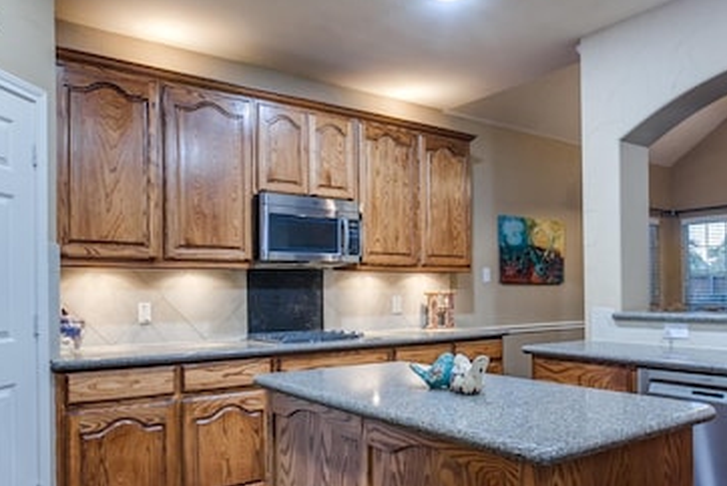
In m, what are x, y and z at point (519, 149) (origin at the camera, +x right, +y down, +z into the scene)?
(1.52, -0.88, 5.84)

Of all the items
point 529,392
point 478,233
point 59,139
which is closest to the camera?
point 529,392

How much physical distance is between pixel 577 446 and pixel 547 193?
5.16 metres

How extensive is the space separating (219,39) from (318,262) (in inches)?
58.4

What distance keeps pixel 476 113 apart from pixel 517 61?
131cm

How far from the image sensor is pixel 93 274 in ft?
11.2

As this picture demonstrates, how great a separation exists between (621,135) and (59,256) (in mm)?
3075

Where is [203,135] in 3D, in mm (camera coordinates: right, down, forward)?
(-934, -614, 3575)

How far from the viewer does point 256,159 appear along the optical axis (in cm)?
376

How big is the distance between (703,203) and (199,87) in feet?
21.2

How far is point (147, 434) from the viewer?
2.91 m

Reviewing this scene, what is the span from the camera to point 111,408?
2827 millimetres

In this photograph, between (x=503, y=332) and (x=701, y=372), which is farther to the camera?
(x=503, y=332)

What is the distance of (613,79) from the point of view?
3.53 metres

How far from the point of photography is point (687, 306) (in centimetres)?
743

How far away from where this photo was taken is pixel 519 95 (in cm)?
531

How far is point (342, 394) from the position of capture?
174 centimetres

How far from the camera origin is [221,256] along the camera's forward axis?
358 cm

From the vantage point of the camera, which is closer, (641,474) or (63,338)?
(641,474)

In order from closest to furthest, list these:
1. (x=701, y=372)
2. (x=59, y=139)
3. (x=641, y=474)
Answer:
(x=641, y=474)
(x=701, y=372)
(x=59, y=139)

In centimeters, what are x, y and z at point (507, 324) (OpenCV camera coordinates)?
(135, 78, 548)

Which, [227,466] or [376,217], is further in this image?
[376,217]

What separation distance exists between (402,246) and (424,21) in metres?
1.60
